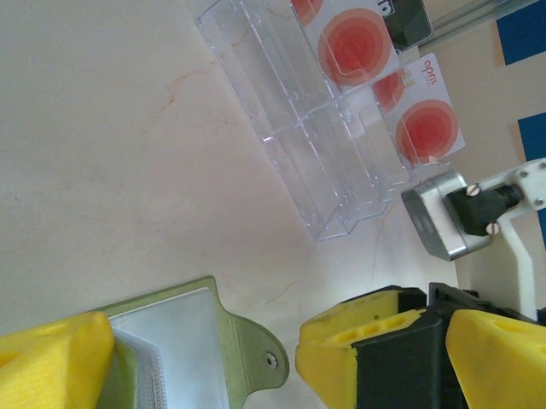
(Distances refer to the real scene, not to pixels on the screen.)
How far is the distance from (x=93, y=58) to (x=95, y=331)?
5.81 inches

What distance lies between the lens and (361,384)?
0.139m

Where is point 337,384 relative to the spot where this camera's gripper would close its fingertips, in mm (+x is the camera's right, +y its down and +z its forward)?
(26, 44, 52)

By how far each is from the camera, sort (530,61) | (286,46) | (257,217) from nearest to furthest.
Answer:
1. (257,217)
2. (286,46)
3. (530,61)

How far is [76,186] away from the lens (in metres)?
0.157

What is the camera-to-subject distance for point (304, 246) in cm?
27.8

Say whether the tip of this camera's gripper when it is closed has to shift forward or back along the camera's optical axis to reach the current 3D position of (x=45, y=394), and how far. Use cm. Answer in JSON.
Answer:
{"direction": "back", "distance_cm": 2.4}

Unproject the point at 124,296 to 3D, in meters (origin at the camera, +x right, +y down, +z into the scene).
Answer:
(-0.073, 0.046, 0.164)

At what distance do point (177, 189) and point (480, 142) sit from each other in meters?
0.658

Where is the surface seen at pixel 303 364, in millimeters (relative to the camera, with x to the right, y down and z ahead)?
(15, 79, 164)

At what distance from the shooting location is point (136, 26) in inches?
7.73

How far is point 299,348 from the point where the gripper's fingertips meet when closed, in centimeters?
8.3

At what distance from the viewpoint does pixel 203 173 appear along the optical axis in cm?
21.4

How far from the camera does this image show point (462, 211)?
156 mm

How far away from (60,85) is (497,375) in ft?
0.652

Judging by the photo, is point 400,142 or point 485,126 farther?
point 485,126

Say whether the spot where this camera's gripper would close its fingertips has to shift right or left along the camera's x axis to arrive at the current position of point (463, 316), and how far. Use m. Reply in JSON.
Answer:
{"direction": "right", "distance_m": 0.048}

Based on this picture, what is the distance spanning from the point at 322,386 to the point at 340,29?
0.235 metres

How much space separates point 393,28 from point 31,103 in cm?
24.2

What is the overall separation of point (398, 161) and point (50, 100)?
25.4 cm

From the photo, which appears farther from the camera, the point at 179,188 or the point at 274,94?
the point at 274,94

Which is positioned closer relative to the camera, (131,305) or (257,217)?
(131,305)

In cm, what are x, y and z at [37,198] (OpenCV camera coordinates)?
(-10.3, -0.2, 14.4)

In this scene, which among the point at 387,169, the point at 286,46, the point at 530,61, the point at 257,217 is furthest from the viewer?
the point at 530,61

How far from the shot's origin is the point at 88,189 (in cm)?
16.0

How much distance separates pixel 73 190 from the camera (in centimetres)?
15.6

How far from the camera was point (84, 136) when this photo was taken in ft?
0.537
